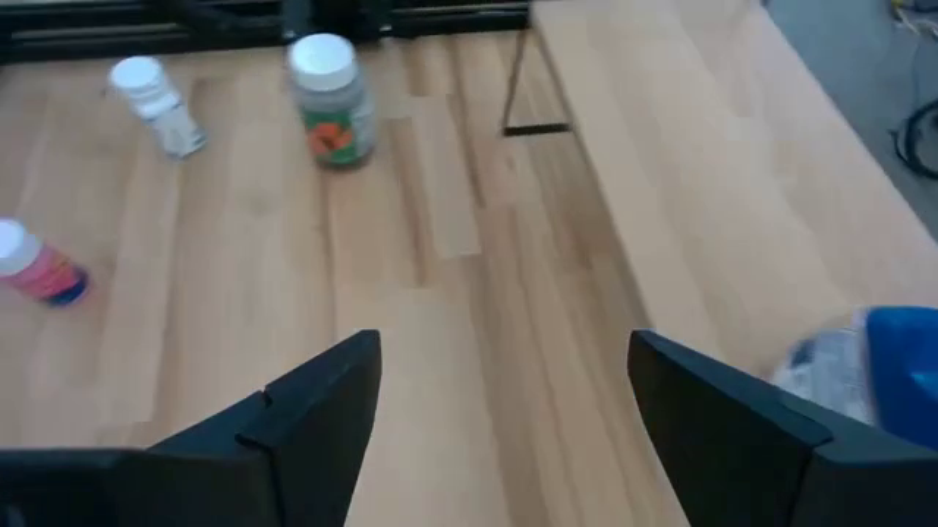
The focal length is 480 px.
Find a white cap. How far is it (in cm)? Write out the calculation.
Position in the image: (324, 66)
Edges: (289, 62), (355, 62)
Size in the image = 355 − 289 = 66 px
Physical size ≈ 5.2 cm
Distance = focal length × physical size / size in the image = 480 × 5.2 / 66 = 37.8 cm
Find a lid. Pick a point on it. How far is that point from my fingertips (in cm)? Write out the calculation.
Where the fingertips would meet: pixel (511, 347), depth ≈ 10.9 cm
Lid: pixel (138, 78), depth ≈ 40.1 cm
Forward = object depth − fingertip depth = 40.1 − 10.9 = 29.2 cm
Right of the fingertips ≈ -28.8 cm
Down from the fingertips ≈ -17.8 cm
Total distance = √(forward² + right² + down²) = √(29.2² + (-28.8)² + (-17.8)²) = 44.7 cm
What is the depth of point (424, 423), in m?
0.363
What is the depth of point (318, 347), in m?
0.385
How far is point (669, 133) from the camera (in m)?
0.319
